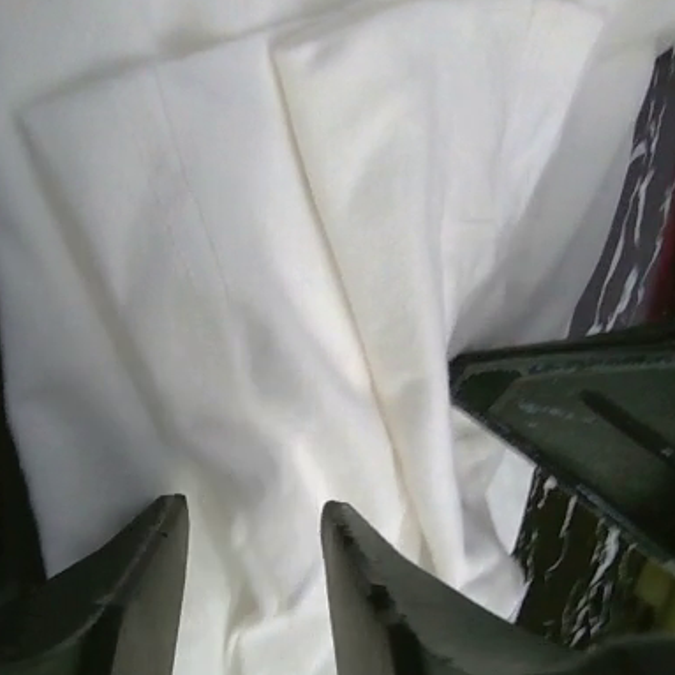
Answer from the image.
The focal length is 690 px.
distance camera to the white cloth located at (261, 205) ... 5.6in
